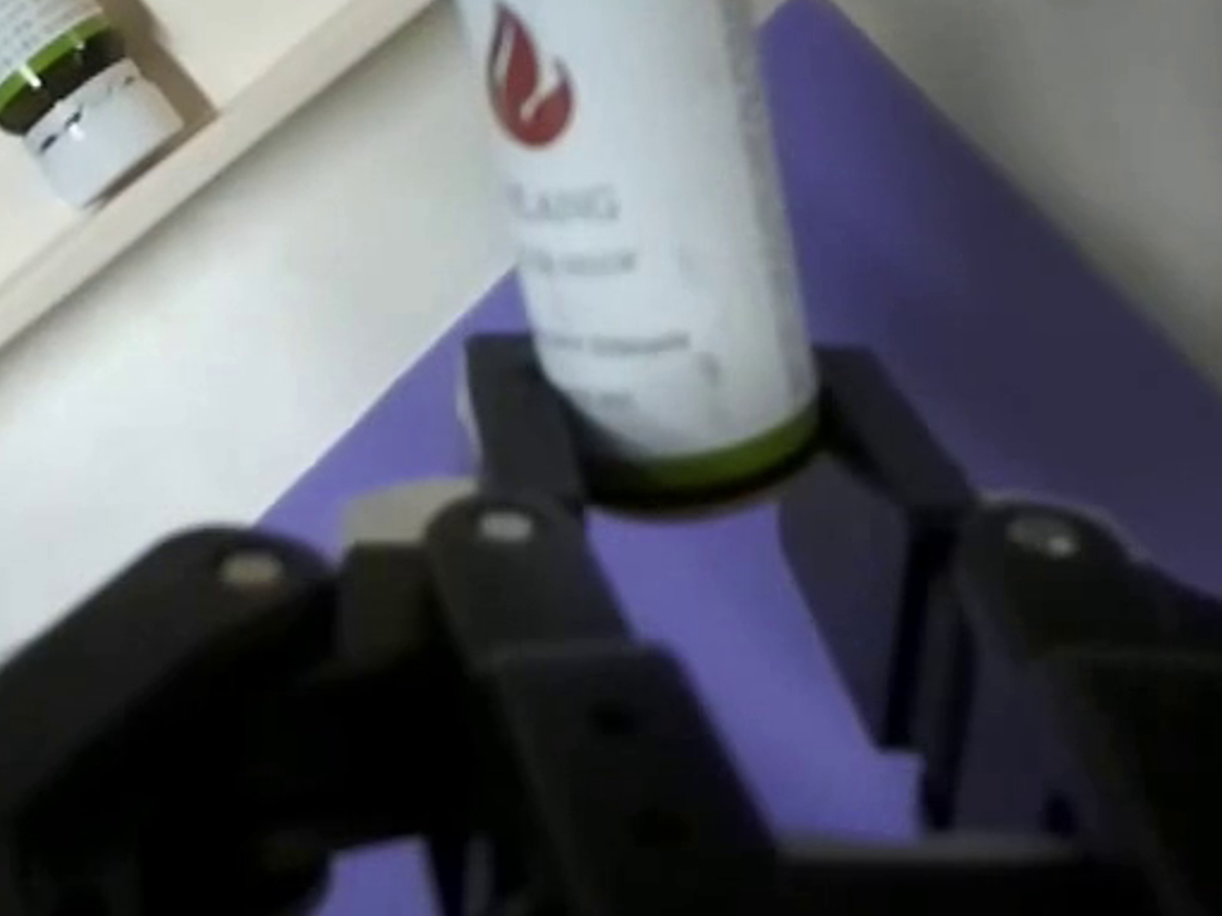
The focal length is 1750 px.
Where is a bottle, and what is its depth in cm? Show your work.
Pixel: (644, 135)
Endpoints: (475, 63), (750, 11)
Apparent size = √((750 - 475)² + (63 - 11)²) = 280 px
True size ≈ 2.3 cm
Distance = focal length · true size / apparent size = 1750 · 2.3 / 280 = 14.4 cm
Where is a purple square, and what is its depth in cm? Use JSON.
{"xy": [955, 233], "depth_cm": 27.6}
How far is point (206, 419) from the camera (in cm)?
29.3
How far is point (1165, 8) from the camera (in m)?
0.269
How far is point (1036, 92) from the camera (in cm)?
27.2
